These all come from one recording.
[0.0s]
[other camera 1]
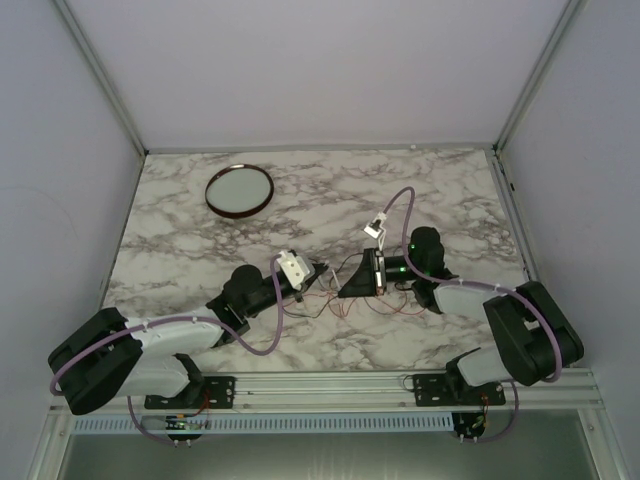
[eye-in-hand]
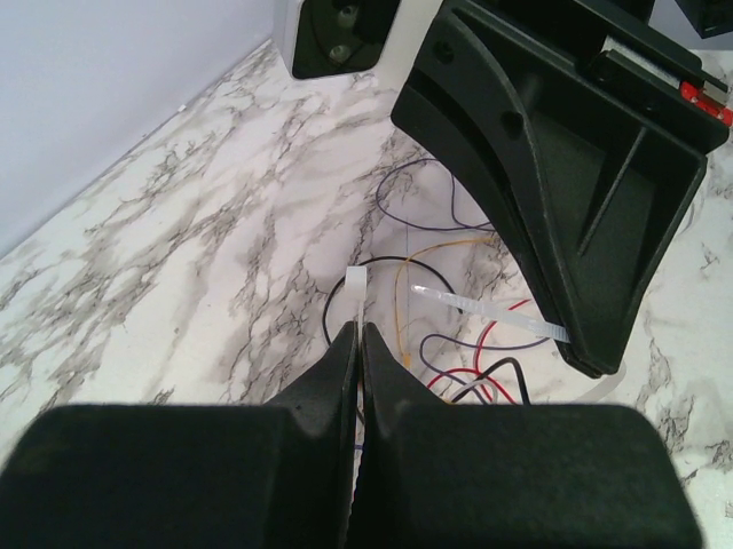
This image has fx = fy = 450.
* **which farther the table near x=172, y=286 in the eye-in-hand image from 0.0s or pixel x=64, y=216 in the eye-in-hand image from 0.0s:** pixel x=64, y=216 in the eye-in-hand image from 0.0s
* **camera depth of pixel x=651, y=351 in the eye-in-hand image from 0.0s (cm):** 29.0
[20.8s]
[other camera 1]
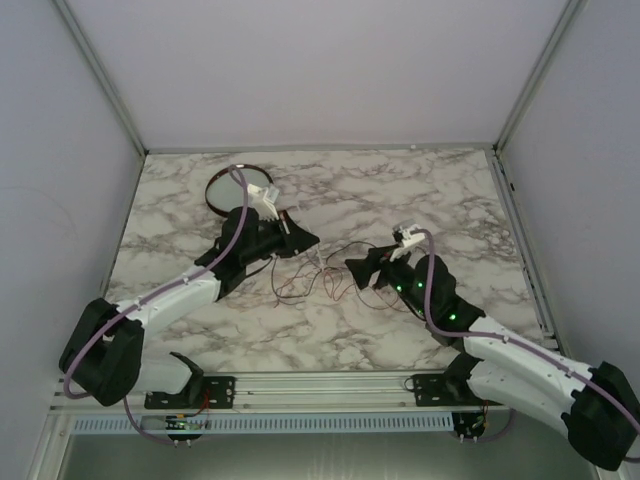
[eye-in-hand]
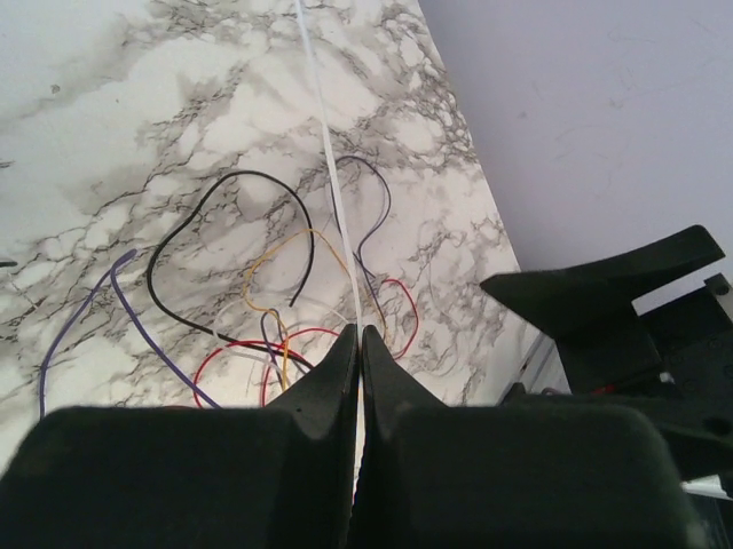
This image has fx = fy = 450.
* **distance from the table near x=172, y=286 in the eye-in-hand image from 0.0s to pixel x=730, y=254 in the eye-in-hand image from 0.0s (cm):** 45.6
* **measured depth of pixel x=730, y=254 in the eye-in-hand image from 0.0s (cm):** 32.0
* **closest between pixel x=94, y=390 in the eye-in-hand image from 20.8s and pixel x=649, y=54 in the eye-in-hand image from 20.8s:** pixel x=94, y=390 in the eye-in-hand image from 20.8s
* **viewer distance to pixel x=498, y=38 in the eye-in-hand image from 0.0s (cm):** 14.1
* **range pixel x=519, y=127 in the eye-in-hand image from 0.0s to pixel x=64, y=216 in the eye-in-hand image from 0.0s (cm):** 56.4
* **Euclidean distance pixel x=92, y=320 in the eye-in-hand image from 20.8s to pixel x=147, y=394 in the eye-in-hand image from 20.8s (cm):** 5.3
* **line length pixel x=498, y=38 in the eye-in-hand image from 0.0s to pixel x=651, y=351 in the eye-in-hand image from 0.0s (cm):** 24.2
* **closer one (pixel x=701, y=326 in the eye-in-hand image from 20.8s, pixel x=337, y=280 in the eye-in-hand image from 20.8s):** pixel x=701, y=326 in the eye-in-hand image from 20.8s
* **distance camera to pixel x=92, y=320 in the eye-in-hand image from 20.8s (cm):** 25.0
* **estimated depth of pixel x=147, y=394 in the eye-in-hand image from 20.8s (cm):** 26.3
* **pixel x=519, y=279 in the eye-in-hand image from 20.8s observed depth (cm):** 24.3
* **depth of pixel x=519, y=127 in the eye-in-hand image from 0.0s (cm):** 13.9
